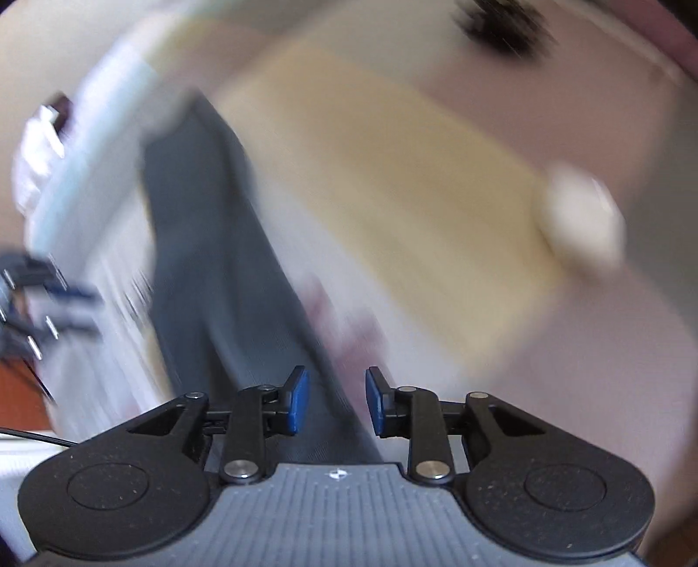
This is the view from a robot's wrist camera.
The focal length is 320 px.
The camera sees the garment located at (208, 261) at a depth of 24.9 cm.
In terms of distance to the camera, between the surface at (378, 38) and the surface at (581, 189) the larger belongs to the surface at (378, 38).
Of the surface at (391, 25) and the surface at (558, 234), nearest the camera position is the surface at (558, 234).
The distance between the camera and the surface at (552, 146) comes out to 17.1 cm.
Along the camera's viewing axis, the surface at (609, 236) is 14.9 cm out.
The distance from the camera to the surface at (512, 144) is 18.2 cm.
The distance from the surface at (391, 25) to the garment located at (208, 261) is 28.6 cm.
